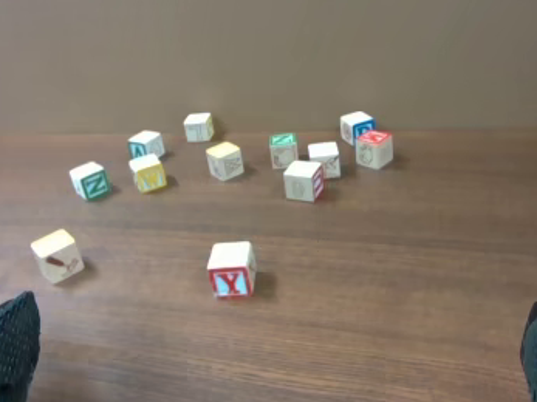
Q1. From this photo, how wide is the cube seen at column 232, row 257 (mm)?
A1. 36 millimetres.

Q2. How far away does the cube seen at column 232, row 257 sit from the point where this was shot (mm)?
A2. 383 millimetres.

